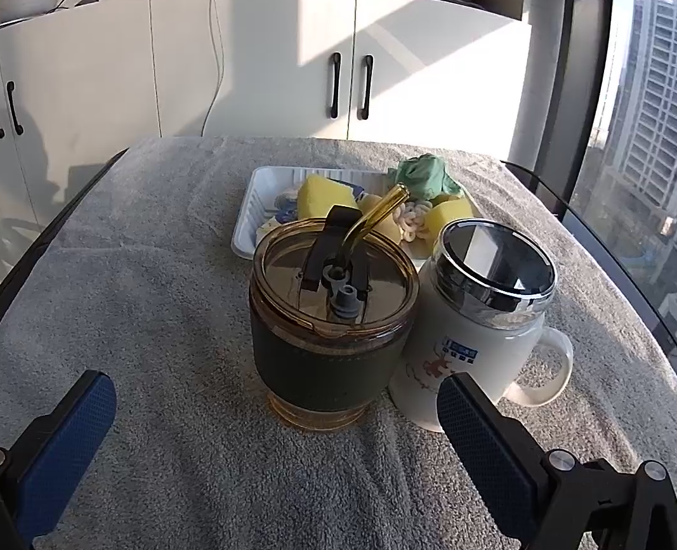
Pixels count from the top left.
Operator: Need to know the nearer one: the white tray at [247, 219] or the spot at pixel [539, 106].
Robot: The white tray at [247, 219] is nearer the lens.
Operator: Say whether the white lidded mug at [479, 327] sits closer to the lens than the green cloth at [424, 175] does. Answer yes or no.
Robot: Yes
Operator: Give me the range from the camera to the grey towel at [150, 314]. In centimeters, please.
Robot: Approximately 30.0 cm.
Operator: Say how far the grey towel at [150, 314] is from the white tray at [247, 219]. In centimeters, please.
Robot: Close to 13.9 cm.
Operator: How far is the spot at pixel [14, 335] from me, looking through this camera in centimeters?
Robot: The camera is 24.9 cm from the spot at pixel [14, 335].
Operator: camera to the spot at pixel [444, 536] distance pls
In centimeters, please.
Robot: Depth: 18.9 cm.
